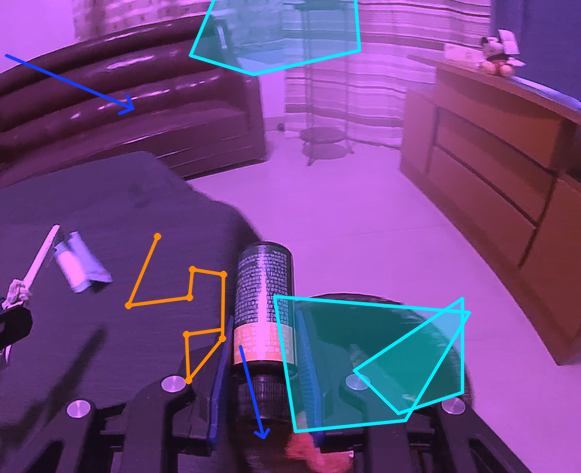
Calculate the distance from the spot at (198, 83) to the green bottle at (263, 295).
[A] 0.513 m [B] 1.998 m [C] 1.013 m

[B] 1.998 m

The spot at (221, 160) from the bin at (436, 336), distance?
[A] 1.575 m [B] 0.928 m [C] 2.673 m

[A] 1.575 m

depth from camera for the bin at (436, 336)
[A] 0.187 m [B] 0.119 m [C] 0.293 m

[C] 0.293 m

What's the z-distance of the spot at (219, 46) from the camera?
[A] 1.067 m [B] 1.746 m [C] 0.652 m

[B] 1.746 m

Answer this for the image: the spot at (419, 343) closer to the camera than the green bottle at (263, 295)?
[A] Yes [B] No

[B] No

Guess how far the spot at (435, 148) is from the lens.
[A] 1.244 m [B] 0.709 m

[A] 1.244 m

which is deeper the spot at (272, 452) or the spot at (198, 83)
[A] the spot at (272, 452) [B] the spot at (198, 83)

[B] the spot at (198, 83)

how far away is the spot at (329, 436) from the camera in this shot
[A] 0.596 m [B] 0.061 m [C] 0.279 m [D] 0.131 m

[B] 0.061 m

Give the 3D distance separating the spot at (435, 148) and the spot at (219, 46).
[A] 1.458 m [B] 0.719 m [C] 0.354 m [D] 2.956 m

[A] 1.458 m

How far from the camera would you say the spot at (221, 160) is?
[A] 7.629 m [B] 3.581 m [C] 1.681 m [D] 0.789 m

[C] 1.681 m

